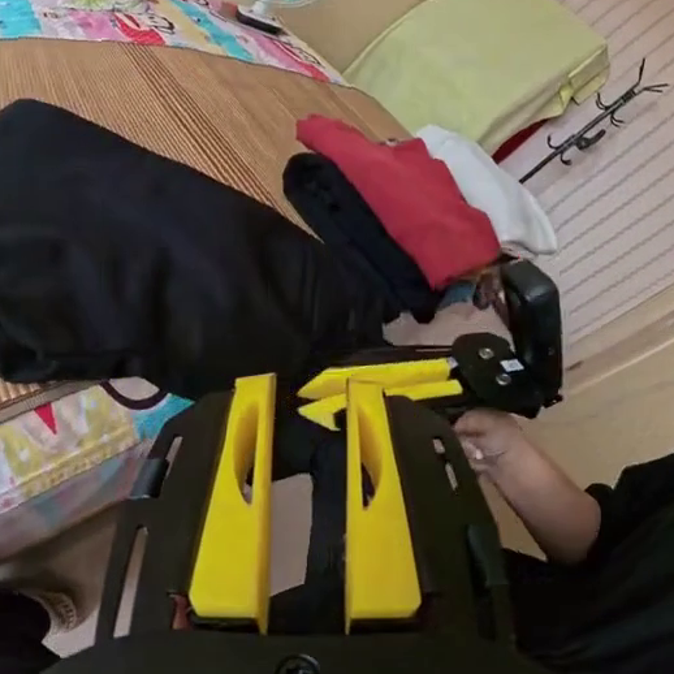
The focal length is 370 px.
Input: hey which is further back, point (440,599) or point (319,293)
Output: point (319,293)
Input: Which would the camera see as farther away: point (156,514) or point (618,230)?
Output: point (618,230)
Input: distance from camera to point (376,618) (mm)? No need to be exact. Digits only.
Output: 55
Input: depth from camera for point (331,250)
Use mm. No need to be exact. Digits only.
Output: 582
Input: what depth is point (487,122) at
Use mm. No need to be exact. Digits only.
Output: 1860
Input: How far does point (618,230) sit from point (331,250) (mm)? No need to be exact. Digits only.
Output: 2406
